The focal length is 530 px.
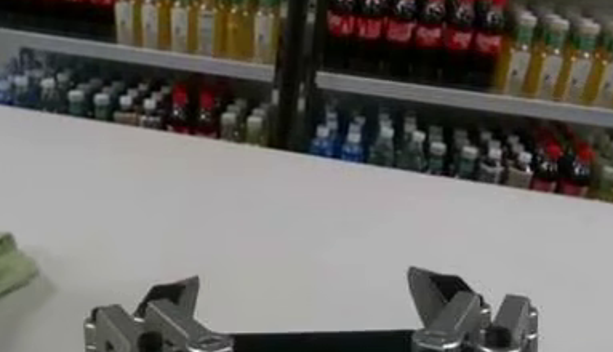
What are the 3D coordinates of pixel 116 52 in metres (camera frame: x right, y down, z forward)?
(-0.491, -0.319, 1.350)

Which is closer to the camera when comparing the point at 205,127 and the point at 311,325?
the point at 311,325

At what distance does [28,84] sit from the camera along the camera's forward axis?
144.4 cm

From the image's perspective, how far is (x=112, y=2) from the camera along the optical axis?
134.5 centimetres

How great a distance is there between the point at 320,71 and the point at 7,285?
3.349ft

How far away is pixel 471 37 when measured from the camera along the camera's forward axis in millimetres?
1285

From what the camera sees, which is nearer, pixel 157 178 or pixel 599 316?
pixel 599 316

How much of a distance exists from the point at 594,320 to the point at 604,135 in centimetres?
129.8

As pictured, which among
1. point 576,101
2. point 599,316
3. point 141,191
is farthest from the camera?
point 576,101

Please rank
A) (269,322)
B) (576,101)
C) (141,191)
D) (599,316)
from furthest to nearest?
1. (576,101)
2. (141,191)
3. (599,316)
4. (269,322)

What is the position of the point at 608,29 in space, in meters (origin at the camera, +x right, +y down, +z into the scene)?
(0.711, -0.344, 1.254)

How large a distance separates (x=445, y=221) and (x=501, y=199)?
0.330ft

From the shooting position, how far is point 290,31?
1214 millimetres

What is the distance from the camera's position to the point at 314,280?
0.44m

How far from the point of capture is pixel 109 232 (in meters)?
0.46

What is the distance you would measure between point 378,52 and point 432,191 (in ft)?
2.60

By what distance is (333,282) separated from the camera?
43.7 cm

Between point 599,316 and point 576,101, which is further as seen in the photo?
point 576,101

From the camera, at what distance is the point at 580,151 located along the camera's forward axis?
1.37 m

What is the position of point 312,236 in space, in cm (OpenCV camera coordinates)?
(0.6, 5.6, 49.6)

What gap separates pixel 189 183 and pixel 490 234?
1.022 feet

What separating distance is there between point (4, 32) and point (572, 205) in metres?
1.39

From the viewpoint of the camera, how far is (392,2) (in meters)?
1.30
